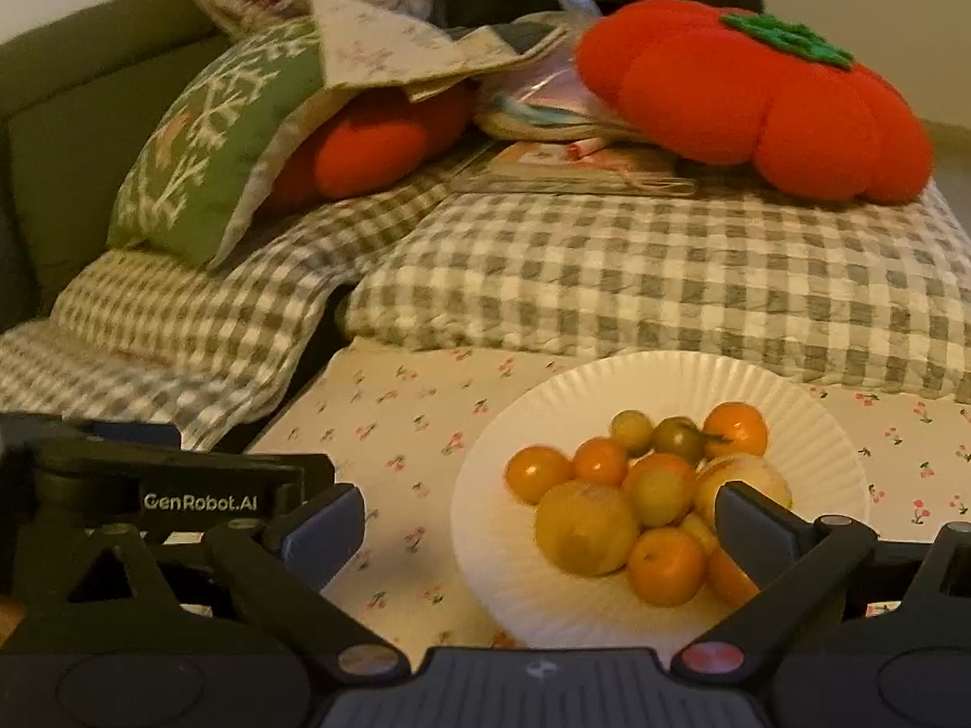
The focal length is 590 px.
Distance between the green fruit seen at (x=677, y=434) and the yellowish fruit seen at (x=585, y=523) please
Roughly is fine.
about 0.08 m
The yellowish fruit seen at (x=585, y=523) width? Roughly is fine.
about 0.05 m
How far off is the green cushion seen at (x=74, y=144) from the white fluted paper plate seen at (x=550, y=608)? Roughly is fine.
about 0.90 m
